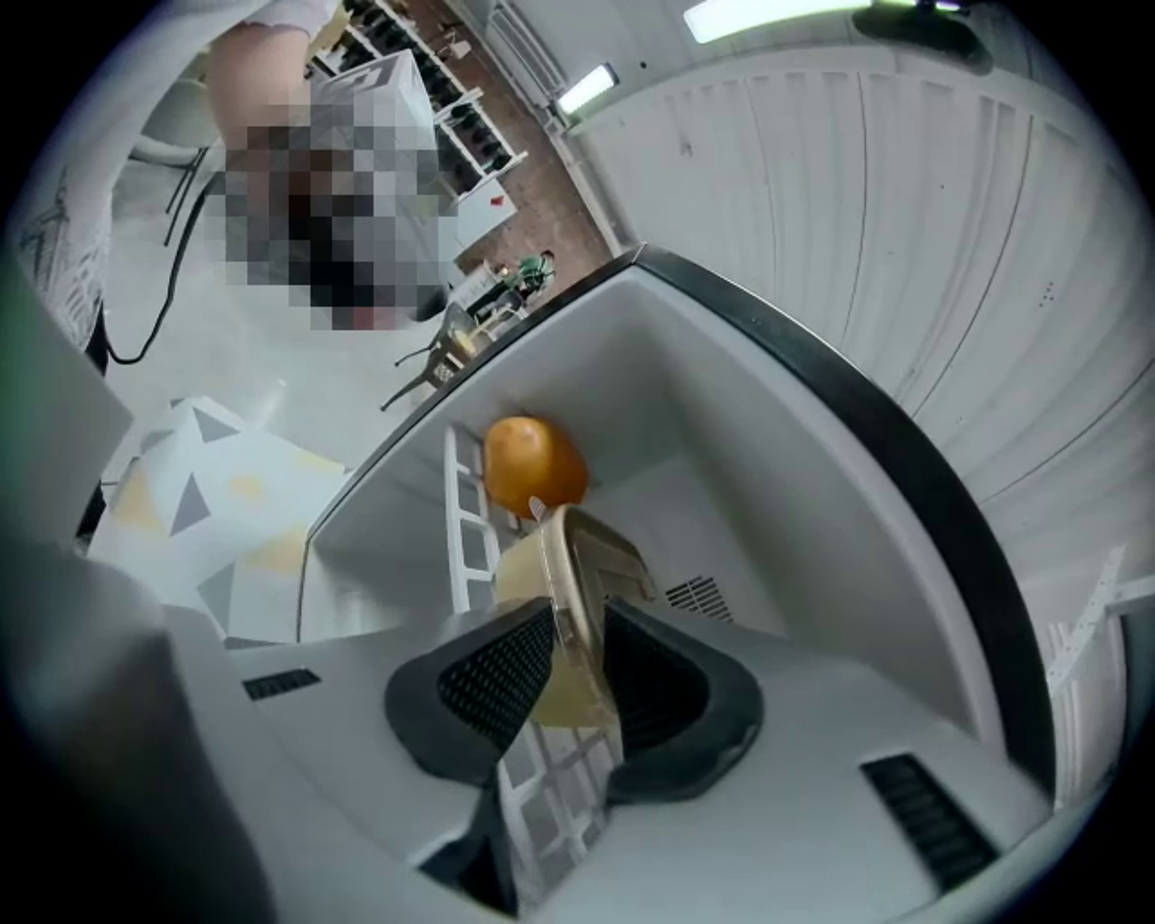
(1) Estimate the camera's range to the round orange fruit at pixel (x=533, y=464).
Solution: 161 millimetres
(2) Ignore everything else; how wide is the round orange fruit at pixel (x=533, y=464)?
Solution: 67 millimetres
